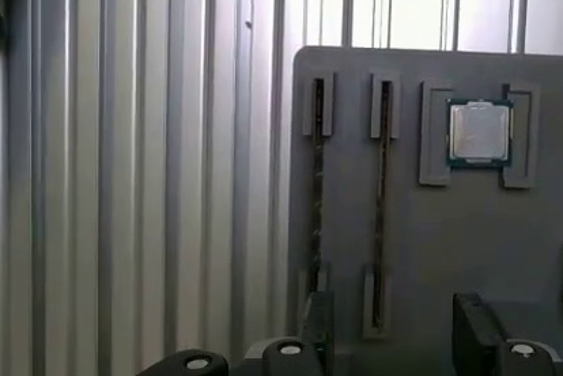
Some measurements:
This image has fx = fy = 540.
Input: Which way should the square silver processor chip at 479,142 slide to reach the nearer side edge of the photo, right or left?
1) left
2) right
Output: 2)
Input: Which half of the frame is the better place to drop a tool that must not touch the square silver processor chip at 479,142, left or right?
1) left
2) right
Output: 1)
